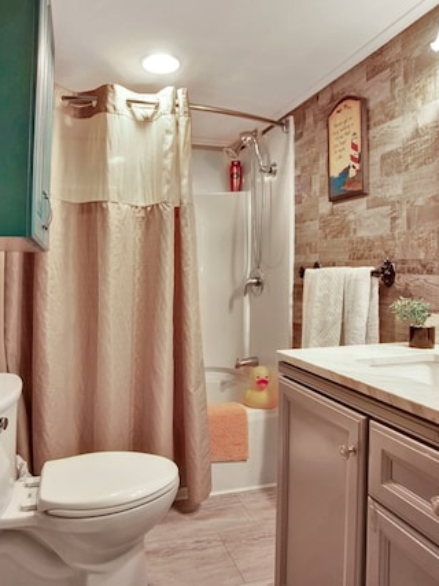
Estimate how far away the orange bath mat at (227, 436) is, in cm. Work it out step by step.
Edges: (226, 402), (230, 462)
Physical span ≈ 32.6 cm
Span in the image = √((230 − 226)² + (462 − 402)²) = 60 px
Focal length ≈ 370 px
Depth = focal length × physical span ÷ span in the image = 370 × 32.6 ÷ 60 = 201.0 cm
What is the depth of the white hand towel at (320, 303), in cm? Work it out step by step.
Edges: (325, 267), (319, 347)
Physical span ≈ 35.9 cm
Span in the image = √((325 − 319)² + (347 − 267)²) = 80 px
Depth = focal length × physical span ÷ span in the image = 370 × 35.9 ÷ 80 = 166.0 cm
